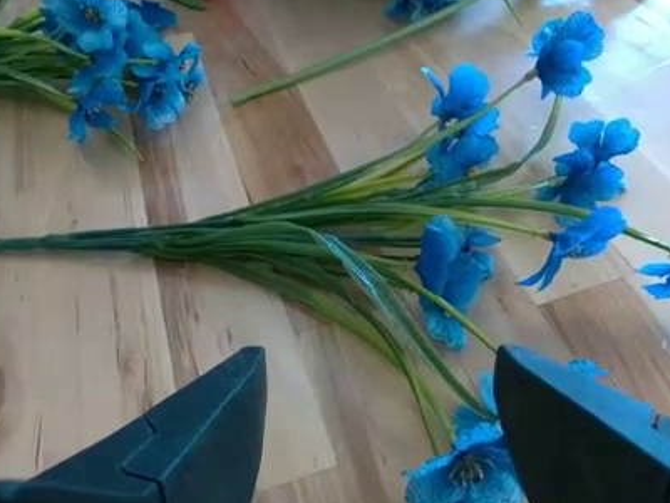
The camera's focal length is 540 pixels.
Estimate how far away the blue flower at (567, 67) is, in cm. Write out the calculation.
True size ≈ 3.1 cm
Edges: (567, 17), (567, 96)
Apparent size = 96 - 17 = 79 px
Distance = focal length · true size / apparent size = 540 · 3.1 / 79 = 21.2 cm
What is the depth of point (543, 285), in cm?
19.9
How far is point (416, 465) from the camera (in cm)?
16.7
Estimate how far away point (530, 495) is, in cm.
9.1
